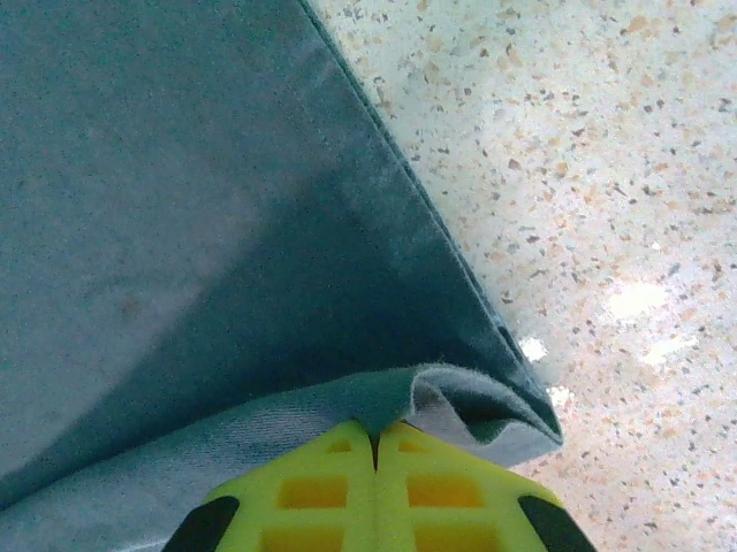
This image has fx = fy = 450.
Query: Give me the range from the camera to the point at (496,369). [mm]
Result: 153 millimetres.
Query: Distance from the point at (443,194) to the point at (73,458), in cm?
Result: 18.5 centimetres.
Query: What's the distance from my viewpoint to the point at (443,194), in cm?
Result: 14.1 centimetres.
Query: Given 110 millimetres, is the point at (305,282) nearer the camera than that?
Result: No.
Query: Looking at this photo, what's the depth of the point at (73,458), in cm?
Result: 18.7 centimetres.
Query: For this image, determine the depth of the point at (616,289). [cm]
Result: 14.5 centimetres.
